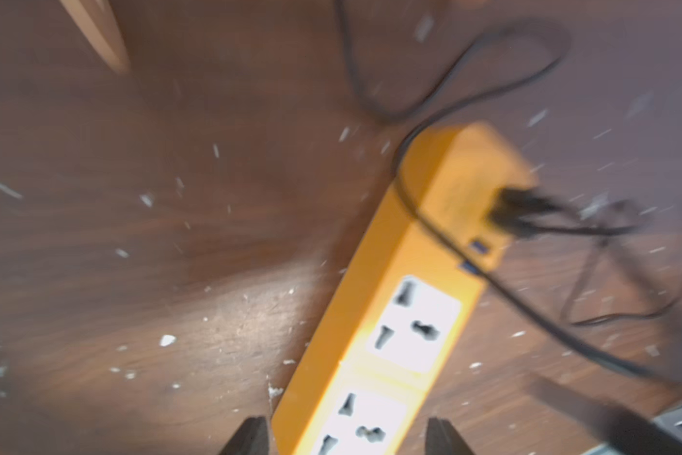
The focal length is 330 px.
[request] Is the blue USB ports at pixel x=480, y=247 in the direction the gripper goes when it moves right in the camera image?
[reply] Yes.
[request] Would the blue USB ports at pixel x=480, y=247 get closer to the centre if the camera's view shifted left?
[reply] No.
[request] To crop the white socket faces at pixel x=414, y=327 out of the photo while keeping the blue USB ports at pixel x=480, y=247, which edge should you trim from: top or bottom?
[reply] Bottom.
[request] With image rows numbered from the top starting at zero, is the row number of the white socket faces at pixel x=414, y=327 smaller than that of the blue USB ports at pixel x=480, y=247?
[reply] No.
